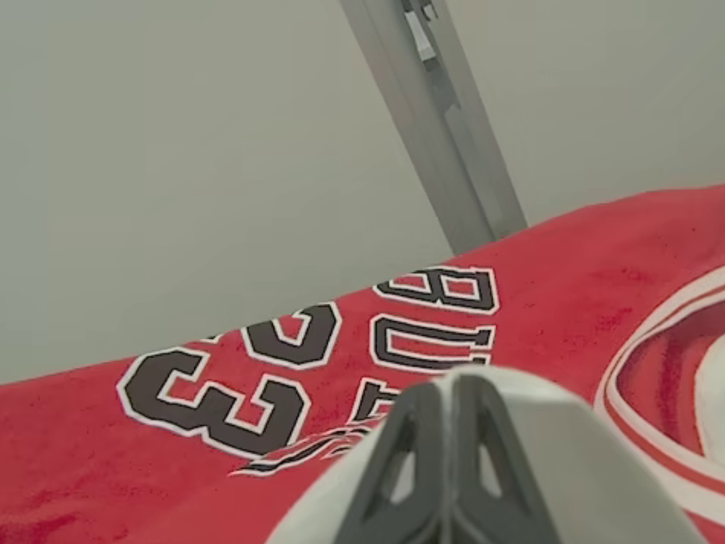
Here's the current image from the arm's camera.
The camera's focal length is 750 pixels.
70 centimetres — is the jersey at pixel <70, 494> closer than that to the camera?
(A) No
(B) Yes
B

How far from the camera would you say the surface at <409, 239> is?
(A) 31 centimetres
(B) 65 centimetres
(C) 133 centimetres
B

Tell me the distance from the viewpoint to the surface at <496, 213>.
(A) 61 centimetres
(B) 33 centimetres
A

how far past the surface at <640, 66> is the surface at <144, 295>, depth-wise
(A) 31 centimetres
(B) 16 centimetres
A

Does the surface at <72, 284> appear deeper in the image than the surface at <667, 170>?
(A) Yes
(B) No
A

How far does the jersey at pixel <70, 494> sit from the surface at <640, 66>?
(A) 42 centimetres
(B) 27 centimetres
A

